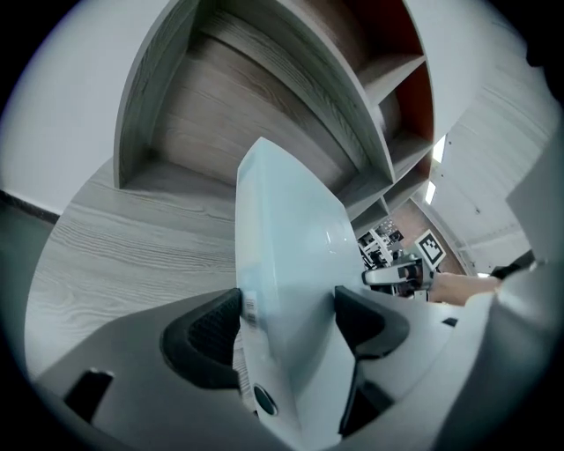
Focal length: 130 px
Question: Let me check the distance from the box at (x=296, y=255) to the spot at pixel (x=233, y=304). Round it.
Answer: 2 inches.

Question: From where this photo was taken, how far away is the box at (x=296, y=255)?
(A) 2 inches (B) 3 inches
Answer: B

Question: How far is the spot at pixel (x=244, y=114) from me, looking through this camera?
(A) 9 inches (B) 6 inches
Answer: A

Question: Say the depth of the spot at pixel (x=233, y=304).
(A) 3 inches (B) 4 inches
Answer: A

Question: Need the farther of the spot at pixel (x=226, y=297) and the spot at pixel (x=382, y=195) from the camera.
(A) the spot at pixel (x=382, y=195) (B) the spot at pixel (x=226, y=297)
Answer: A

